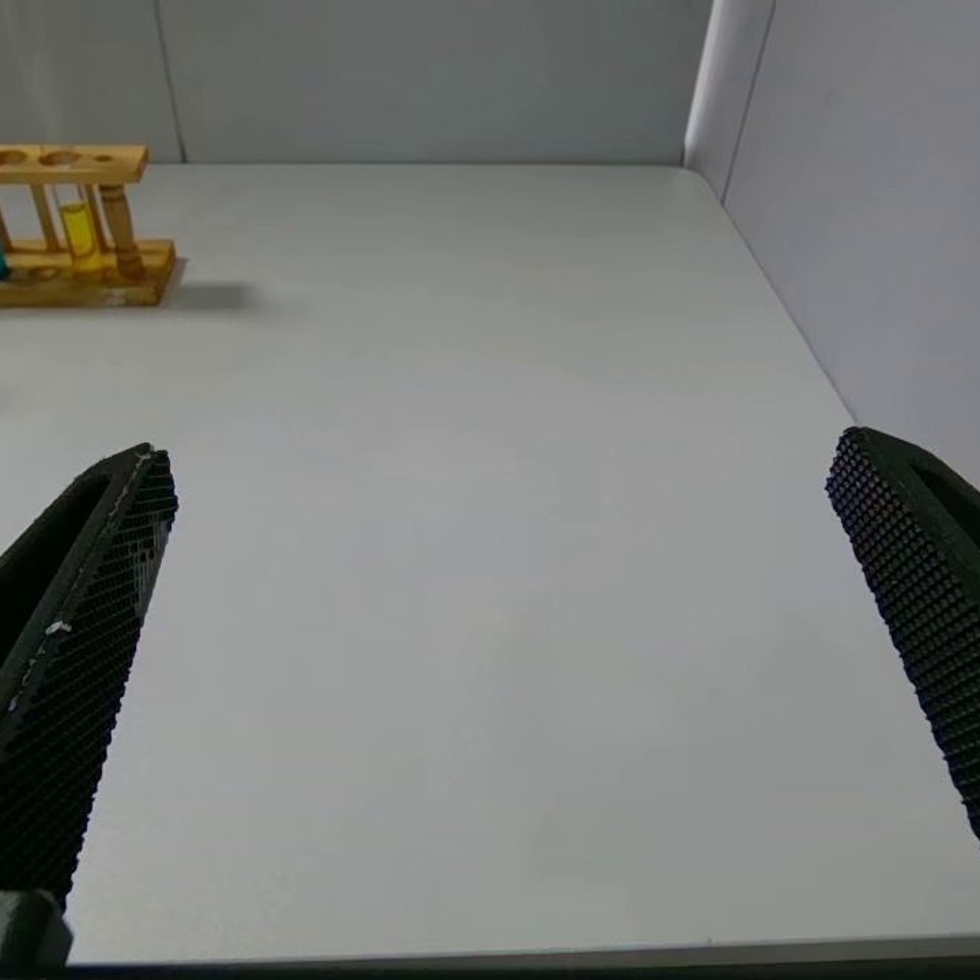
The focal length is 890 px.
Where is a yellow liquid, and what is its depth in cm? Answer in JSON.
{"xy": [74, 213], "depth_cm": 54.3}
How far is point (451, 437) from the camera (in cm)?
46.2
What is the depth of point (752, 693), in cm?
34.4
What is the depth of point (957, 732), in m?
0.094
